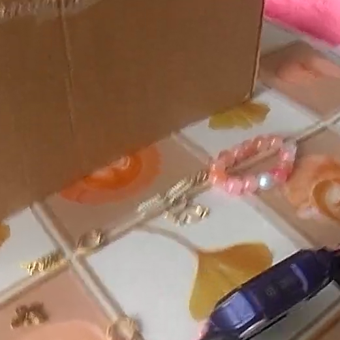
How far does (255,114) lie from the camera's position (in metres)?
0.273

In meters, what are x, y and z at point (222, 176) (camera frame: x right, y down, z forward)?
(0.029, 0.003, 0.218)

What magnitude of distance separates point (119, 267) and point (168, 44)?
0.119m

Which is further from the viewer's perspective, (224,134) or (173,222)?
(224,134)

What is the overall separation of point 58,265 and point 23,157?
2.26 inches

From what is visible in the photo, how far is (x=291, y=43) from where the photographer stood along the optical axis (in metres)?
0.361

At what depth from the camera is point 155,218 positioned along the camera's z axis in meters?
0.202

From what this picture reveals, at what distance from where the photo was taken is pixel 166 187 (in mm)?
219

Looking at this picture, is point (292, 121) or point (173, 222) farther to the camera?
point (292, 121)

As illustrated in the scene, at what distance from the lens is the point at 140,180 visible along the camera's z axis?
0.224 m

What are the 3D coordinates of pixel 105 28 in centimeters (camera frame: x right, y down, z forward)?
(-2.9, -6.8, 18.1)

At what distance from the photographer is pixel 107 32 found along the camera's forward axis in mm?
183

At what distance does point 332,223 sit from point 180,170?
0.088 meters

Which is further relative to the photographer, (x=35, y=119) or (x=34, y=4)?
(x=35, y=119)

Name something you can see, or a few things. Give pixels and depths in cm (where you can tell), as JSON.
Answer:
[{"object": "digital watch", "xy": [265, 294], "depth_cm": 12.1}, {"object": "pink bead bracelet", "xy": [255, 161]}, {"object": "cardboard box", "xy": [11, 101], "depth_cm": 17.2}]

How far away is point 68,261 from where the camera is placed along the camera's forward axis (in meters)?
0.183

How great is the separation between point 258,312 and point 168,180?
11.5 centimetres

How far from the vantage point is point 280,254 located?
18.3 cm
